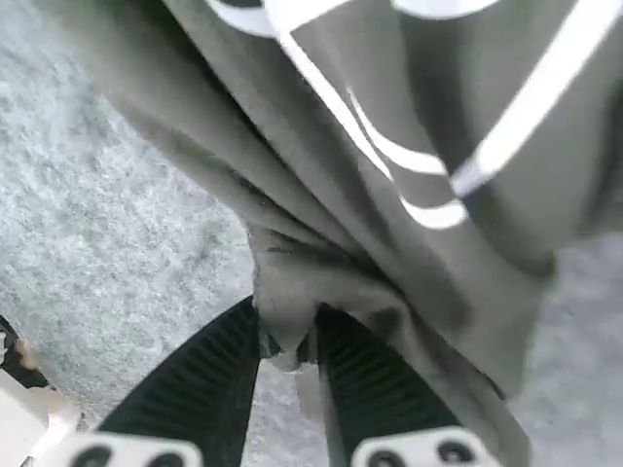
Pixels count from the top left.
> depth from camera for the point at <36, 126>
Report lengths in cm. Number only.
14.9
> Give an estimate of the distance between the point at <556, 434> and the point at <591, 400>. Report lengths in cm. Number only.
2.4
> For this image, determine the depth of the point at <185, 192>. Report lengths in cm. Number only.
15.1
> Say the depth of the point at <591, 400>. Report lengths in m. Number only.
0.162
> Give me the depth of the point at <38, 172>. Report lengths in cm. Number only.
16.0
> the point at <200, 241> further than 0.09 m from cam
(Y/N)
Y.
